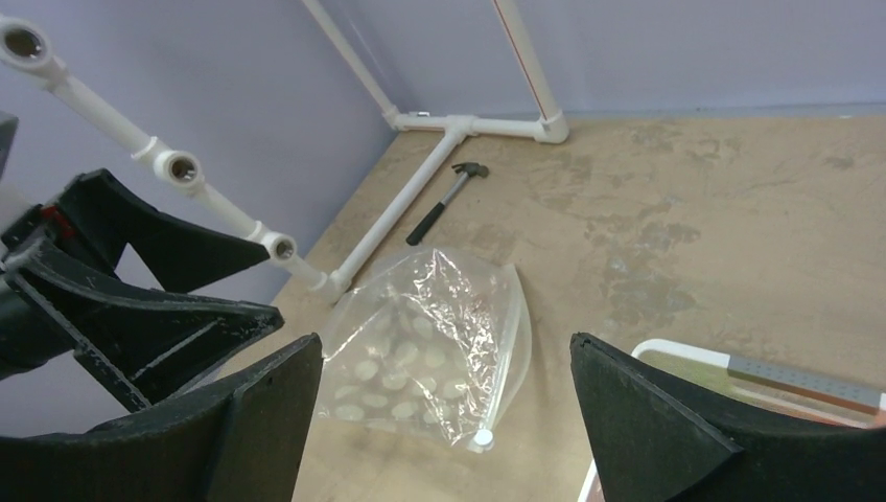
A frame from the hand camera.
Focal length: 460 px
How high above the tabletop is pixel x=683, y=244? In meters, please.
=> 0.00
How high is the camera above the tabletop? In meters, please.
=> 0.43
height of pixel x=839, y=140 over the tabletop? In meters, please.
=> 0.00
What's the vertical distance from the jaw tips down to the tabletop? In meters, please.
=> 0.32
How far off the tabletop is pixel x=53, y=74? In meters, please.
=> 0.42
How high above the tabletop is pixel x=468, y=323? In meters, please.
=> 0.08
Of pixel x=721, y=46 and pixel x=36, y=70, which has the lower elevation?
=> pixel x=721, y=46
